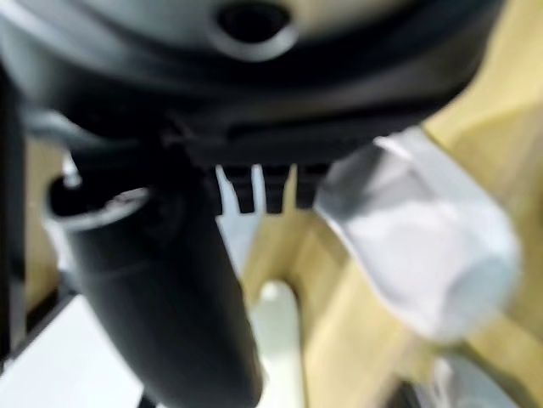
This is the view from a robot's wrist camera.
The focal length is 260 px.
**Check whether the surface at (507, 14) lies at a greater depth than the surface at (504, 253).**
yes

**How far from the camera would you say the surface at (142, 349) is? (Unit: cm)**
6.6 cm

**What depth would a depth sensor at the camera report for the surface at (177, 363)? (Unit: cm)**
7.1 cm

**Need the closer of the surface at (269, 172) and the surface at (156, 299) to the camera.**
the surface at (156, 299)

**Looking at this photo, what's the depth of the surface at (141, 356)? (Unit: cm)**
6.7 cm

